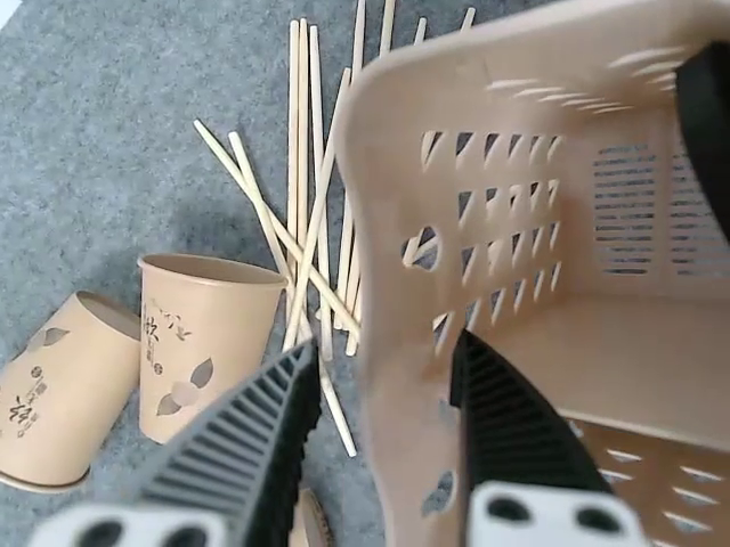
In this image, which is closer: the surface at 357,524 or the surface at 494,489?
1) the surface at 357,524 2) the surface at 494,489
2)
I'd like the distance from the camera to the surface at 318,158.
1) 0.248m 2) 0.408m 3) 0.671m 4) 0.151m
1)
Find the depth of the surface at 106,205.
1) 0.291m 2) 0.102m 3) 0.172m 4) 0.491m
1)
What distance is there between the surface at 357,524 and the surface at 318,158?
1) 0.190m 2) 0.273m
1)
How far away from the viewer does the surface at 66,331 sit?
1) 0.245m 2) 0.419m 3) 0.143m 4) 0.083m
1)
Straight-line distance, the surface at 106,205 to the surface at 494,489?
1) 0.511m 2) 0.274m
2)
